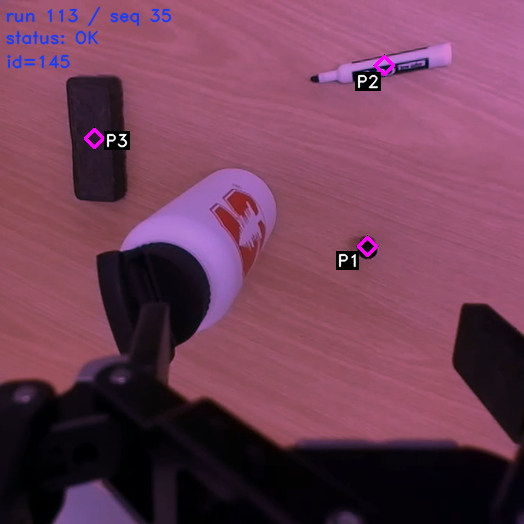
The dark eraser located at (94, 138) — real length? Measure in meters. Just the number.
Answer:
0.126
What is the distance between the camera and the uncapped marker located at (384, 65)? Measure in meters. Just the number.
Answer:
0.463
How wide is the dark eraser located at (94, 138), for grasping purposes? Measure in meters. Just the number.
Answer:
0.055
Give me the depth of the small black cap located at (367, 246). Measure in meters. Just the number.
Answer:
0.515
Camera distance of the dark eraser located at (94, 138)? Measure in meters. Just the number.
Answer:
0.546
